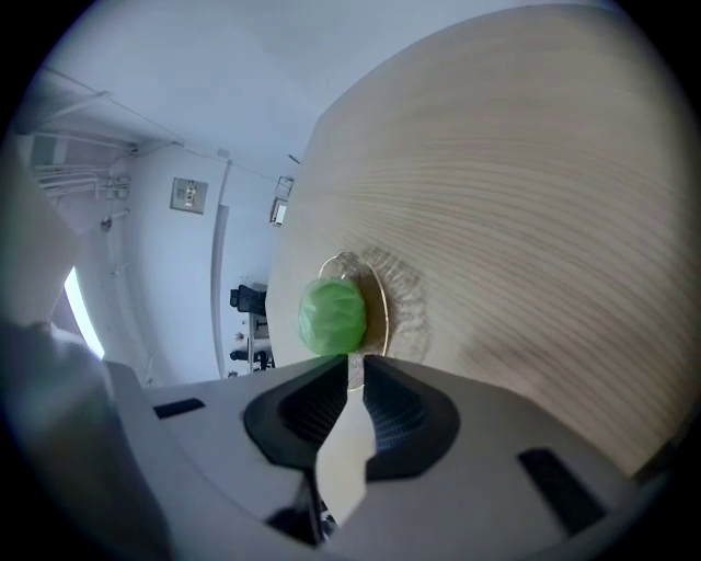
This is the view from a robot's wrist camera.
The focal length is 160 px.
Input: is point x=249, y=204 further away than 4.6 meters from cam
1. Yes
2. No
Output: 2.
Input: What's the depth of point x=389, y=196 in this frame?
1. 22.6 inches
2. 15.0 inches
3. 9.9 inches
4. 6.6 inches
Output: 4.
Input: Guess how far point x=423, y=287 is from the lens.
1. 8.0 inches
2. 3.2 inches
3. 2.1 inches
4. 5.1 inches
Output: 4.
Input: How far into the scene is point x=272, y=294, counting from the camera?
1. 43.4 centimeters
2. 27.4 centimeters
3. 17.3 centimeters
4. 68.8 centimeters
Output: 4.
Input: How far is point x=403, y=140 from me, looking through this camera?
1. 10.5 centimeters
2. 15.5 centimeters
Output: 2.
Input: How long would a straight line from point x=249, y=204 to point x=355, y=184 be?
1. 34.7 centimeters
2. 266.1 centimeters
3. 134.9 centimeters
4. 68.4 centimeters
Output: 2.
